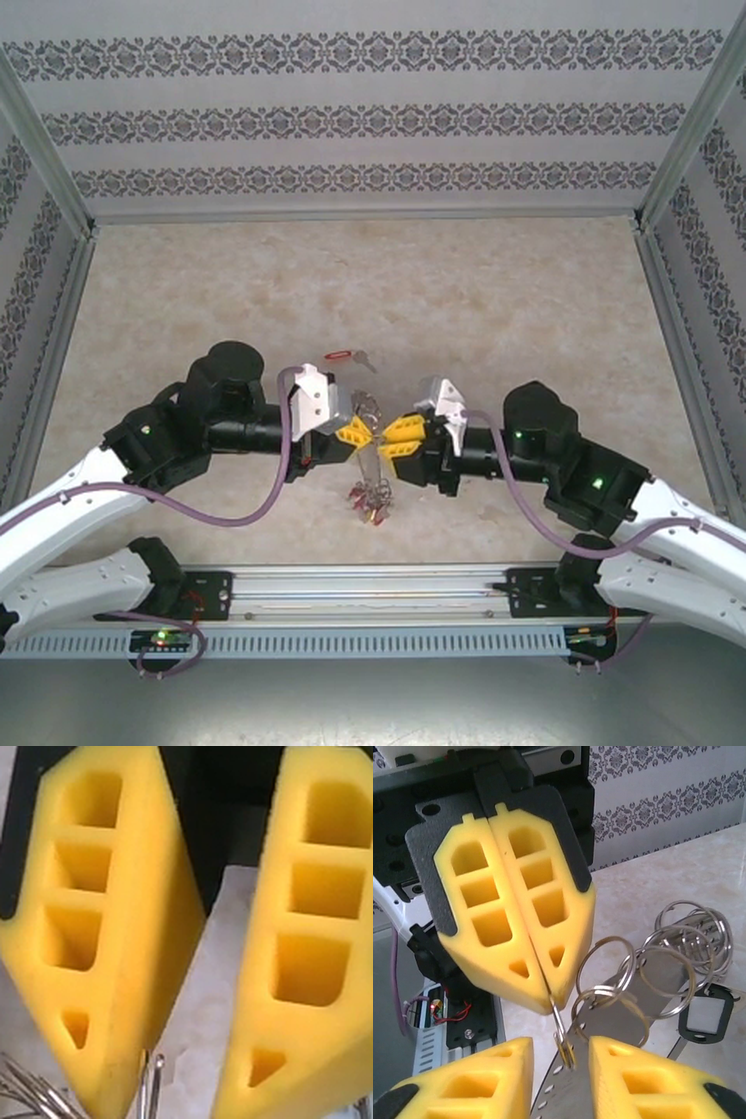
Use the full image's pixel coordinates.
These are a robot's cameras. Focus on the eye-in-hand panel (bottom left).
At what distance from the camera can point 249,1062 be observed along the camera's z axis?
10.1 cm

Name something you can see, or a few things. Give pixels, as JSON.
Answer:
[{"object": "thin grey keyring", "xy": [153, 1100]}]

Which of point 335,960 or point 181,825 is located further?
point 181,825

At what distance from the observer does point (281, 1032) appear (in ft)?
0.327

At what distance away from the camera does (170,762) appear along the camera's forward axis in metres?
0.124

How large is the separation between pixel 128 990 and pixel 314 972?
3.0 cm

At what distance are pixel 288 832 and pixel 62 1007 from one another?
0.044 meters

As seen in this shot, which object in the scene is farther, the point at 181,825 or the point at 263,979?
the point at 181,825

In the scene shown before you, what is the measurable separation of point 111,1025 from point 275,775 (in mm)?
68

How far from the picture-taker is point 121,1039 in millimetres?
113

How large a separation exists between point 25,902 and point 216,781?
0.057 meters

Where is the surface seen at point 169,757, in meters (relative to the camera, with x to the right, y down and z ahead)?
(-0.003, -0.031, 0.124)

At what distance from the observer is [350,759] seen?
105mm

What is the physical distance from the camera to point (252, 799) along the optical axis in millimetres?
154

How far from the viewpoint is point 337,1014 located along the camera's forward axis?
0.323ft

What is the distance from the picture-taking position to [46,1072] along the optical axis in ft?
1.339

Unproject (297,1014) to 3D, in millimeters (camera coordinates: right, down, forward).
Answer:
(16, 12, 100)
